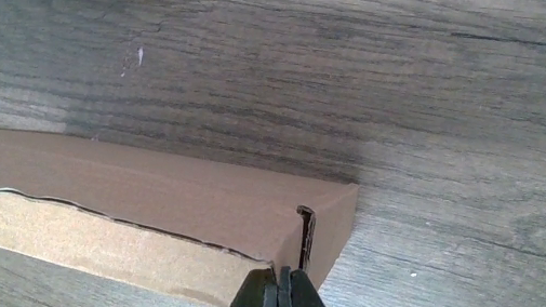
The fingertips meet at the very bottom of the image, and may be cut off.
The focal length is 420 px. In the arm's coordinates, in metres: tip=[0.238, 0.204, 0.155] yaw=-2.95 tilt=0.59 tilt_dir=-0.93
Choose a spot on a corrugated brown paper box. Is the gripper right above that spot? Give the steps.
Corrugated brown paper box: pixel (171, 224)
Where the gripper would land: (276, 294)
Offset right in the image ≈ -0.030 m
Offset up in the image ≈ 0.014 m
Image right, in the arm's axes = (cos(yaw), sin(yaw)) = (cos(-2.95), sin(-2.95)) = (-0.982, -0.190)
Image up, in the arm's axes = (-sin(yaw), cos(yaw)) = (0.190, -0.982)
Move = offset right · image right + offset up · image up = -0.030 · (-0.982, -0.190) + 0.014 · (0.190, -0.982) = (0.032, -0.008) m
Target = tip + move = (0.238, 0.204) + (0.032, -0.008) = (0.270, 0.196) m
Distance to move = √(0.032² + (-0.008)²) = 0.033 m
Lined up (within 0.02 m)? 0.033 ≥ 0.02, so no
